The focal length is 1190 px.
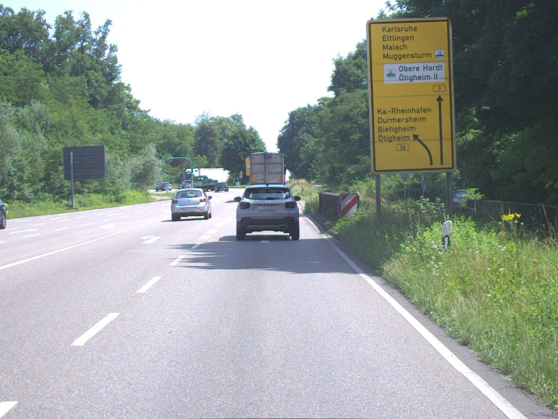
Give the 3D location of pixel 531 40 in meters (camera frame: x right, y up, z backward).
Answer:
(5.69, 3.78, -26.93)

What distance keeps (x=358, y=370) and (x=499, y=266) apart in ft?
18.7

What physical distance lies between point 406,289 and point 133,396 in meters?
9.49

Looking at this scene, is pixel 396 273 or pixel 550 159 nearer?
pixel 396 273

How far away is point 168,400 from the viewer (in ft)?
28.5

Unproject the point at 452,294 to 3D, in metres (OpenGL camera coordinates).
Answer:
(2.19, -1.07, -15.16)

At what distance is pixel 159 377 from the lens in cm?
974

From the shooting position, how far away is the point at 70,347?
11.4 m

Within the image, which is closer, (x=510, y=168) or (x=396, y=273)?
(x=396, y=273)

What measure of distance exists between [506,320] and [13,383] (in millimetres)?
4794

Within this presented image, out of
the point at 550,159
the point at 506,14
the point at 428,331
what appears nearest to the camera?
the point at 428,331

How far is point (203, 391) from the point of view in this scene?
9085 mm

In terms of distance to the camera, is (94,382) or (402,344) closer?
(94,382)

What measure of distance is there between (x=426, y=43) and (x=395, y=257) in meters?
10.5

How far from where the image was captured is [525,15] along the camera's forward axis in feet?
108

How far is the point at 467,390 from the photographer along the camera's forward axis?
9205 mm

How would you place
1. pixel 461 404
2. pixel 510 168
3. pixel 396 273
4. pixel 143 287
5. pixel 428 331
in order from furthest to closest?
pixel 510 168 → pixel 396 273 → pixel 143 287 → pixel 428 331 → pixel 461 404

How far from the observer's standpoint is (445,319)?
1380 cm

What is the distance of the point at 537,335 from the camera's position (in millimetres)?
10605

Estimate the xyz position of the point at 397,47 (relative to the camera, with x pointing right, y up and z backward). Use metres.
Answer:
(2.94, 3.99, -29.66)

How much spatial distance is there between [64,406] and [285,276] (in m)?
12.1

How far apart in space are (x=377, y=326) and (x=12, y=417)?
602 centimetres

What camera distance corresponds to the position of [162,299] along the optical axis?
16.3m
